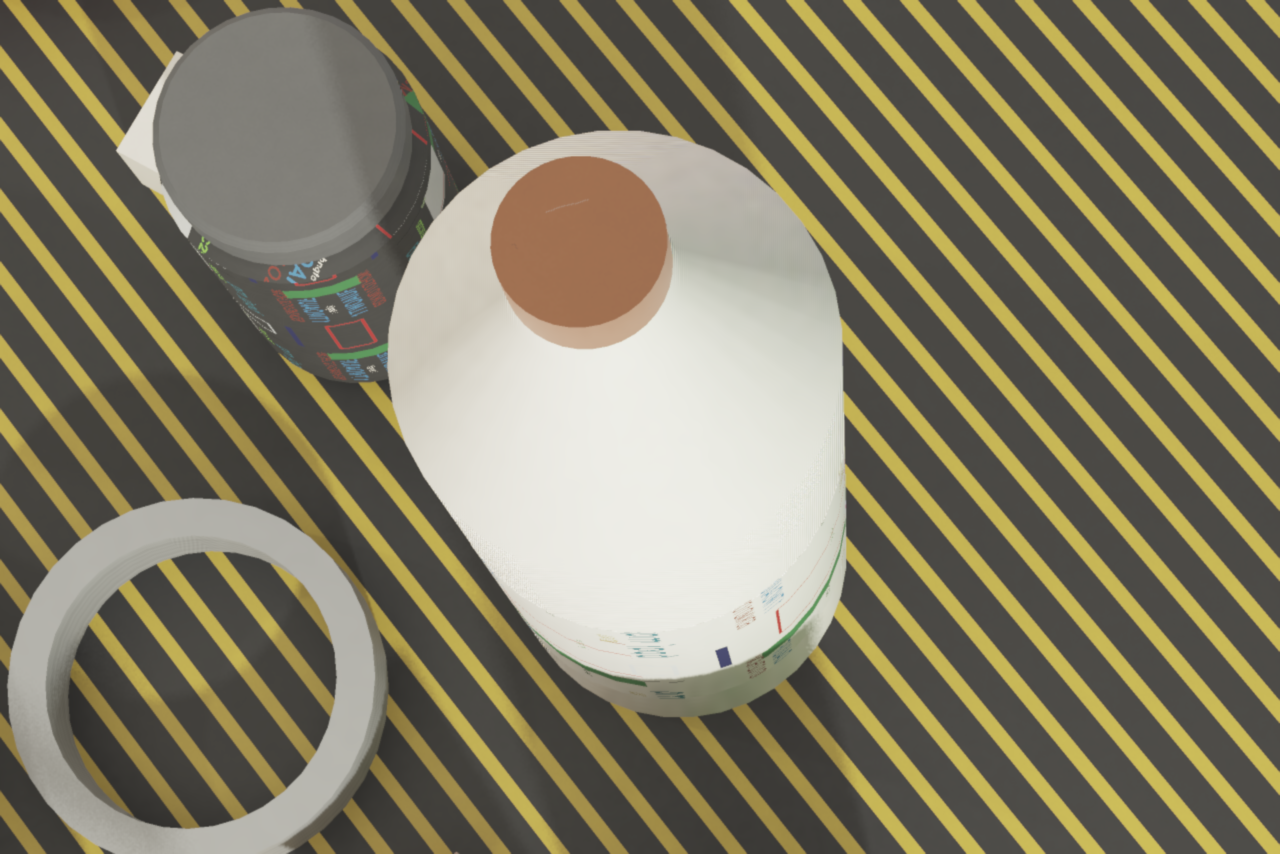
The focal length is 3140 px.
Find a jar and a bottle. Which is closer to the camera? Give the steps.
Jar: pixel (301, 180), depth ≈ 72.2 cm
Bottle: pixel (634, 413), depth ≈ 56.0 cm
Compare the depths: 56.0 < 72.2
Answer: bottle
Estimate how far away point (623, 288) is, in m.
0.526
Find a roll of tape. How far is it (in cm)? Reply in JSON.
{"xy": [81, 600], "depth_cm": 82.1}
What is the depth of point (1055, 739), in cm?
81.5
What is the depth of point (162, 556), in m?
0.835
